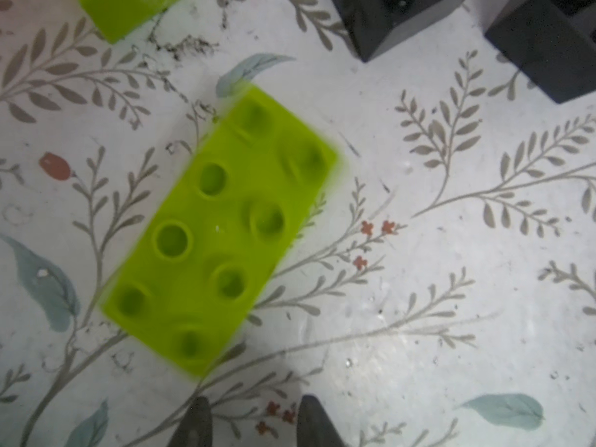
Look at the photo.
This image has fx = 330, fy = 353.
From the wrist cam's point of view, where is the floral table cover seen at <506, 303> relative to the gripper's aim, horizontally and vertically? Give it in cm.
Right by 7.6cm, up by 2.3cm.
What is the projected distance from the fingertips to the lime green lego brick seen at <181, 293> along the approach direction? Give it in cm.
Approximately 1.1cm.
on the wrist cam picture how far up or down is the lime green lego brick seen at <181, 293> from where the fingers aim
Give it in cm.
Up by 3.1cm.
L/R offset to the lime green lego brick seen at <181, 293> from the tips? Give it in cm.
Left by 2.1cm.
How far in the gripper's pointing direction does the floral table cover lie beyond the fingertips? Give it in cm.
Approximately 1.7cm.
